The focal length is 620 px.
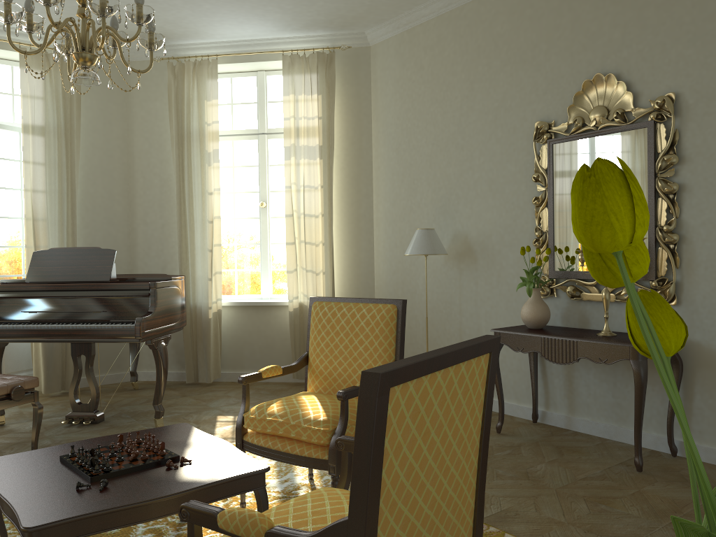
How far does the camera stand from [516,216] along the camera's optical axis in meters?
4.99

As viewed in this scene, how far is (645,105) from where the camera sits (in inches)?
163

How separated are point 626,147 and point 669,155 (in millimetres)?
307

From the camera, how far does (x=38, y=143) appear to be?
6085 mm

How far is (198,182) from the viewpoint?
21.4ft

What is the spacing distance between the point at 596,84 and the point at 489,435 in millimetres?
3383

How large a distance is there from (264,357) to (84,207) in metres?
2.47

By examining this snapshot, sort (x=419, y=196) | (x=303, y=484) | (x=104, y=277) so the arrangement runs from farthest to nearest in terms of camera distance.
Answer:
1. (x=419, y=196)
2. (x=104, y=277)
3. (x=303, y=484)

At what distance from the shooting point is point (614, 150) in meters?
4.26

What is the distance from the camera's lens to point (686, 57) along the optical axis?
12.8ft

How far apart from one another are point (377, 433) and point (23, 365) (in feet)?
20.0

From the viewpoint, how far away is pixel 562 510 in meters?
3.19

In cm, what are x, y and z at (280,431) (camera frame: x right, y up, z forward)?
(-38, -80, 304)

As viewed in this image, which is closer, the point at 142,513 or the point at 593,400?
the point at 142,513

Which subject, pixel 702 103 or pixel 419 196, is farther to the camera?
pixel 419 196

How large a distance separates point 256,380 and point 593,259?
3.10 meters

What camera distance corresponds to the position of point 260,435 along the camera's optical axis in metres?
3.17

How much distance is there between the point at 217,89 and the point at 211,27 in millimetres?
614

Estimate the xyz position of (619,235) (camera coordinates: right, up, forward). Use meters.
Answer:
(0.13, 0.02, 0.31)

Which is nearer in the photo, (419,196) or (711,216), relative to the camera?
(711,216)

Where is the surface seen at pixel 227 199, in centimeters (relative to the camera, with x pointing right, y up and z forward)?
(-147, 77, 697)

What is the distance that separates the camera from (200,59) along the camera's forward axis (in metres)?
6.65

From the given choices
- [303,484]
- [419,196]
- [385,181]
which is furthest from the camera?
[385,181]
